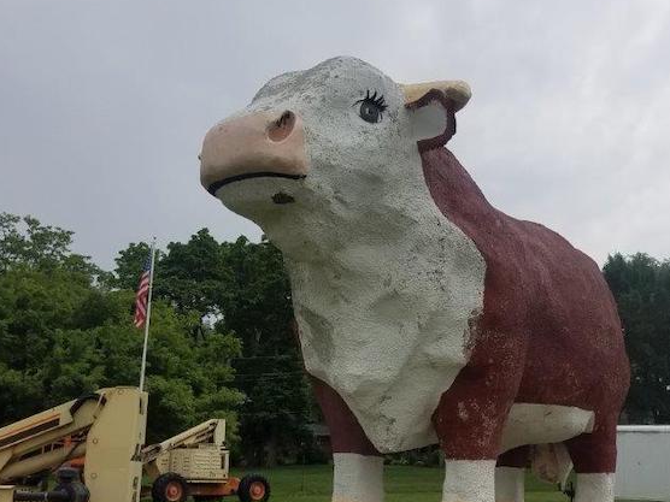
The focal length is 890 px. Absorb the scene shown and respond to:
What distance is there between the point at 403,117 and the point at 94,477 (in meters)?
3.84

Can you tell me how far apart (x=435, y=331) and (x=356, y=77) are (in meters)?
2.10

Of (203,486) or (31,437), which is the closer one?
(31,437)

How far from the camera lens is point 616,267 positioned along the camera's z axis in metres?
40.6

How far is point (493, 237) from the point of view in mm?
7659

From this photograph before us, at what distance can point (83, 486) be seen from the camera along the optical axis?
14.5ft

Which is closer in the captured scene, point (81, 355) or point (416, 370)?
point (416, 370)

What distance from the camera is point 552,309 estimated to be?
814cm

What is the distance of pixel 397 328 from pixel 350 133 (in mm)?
1628

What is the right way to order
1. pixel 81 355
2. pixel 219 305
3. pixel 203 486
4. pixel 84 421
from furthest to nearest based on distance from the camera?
pixel 219 305 > pixel 81 355 > pixel 203 486 > pixel 84 421

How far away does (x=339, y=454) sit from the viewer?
26.7ft

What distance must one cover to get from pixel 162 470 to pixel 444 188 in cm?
1306

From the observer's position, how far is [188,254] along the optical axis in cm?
3907

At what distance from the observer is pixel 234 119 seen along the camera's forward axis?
21.0 ft

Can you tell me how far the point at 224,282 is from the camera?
38.0 m

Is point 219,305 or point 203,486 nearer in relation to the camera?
point 203,486

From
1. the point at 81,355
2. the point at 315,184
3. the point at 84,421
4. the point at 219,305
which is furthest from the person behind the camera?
the point at 219,305

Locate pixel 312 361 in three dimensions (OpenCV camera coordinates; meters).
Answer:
(-0.19, 0.97, 7.69)

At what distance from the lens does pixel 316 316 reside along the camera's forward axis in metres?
7.48

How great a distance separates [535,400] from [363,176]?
2.89 meters

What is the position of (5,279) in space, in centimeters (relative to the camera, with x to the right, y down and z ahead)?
(-889, 80, 2446)

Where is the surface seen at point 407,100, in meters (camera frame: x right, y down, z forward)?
(0.59, -1.21, 7.19)

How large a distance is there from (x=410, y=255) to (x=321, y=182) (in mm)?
1059
